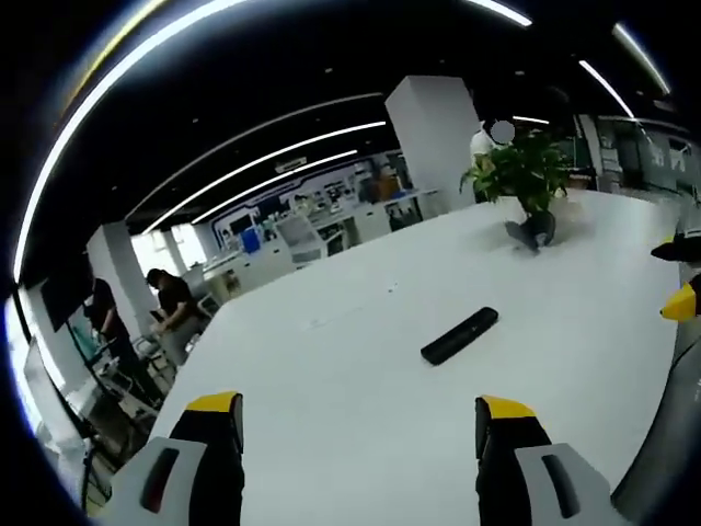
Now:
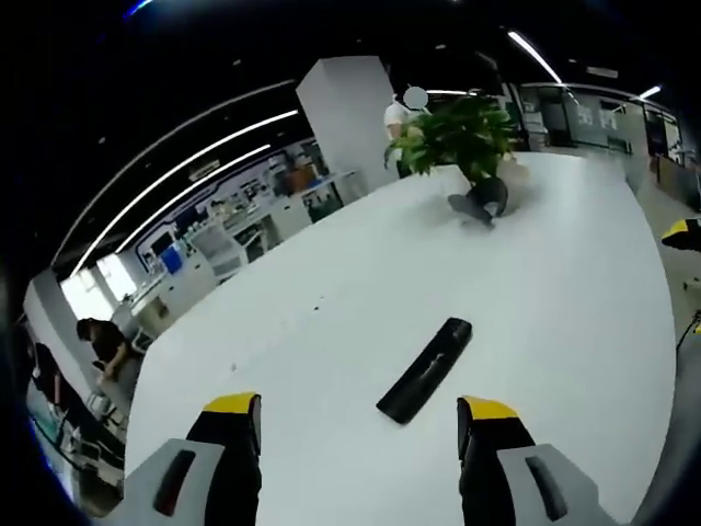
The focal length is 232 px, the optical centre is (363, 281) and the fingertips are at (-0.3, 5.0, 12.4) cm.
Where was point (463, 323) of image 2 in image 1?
[493, 312]
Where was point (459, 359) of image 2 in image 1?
[484, 334]
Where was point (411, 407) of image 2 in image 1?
[444, 355]
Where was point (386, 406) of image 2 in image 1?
[427, 352]
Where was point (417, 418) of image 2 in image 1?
[447, 363]
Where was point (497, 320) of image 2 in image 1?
[522, 319]
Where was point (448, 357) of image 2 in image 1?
[477, 330]
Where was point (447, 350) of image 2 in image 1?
[477, 325]
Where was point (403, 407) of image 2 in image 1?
[439, 355]
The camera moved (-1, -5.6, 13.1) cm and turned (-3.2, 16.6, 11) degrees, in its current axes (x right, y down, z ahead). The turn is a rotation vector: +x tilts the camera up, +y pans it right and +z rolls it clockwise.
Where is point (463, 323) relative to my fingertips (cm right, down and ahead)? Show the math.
In image 1: (493, 312)
Lens distortion: too large to triangulate
Depth ~ 27.2 cm
Right of the camera ~ 12.8 cm
Down from the camera ~ 5.4 cm
Offset = (right, down, depth) - fingertips = (12.8, 5.4, 27.2) - (-0.3, 5.0, 12.4) = (13.1, 0.4, 14.8) cm
Is that point where the fingertips would close? no
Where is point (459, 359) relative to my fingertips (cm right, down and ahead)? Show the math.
In image 1: (484, 334)
Lens distortion: too large to triangulate
Depth ~ 24.7 cm
Right of the camera ~ 11.4 cm
Down from the camera ~ 9.3 cm
Offset = (right, down, depth) - fingertips = (11.4, 9.3, 24.7) - (-0.3, 5.0, 12.4) = (11.7, 4.3, 12.3) cm
Is that point where the fingertips would close? no
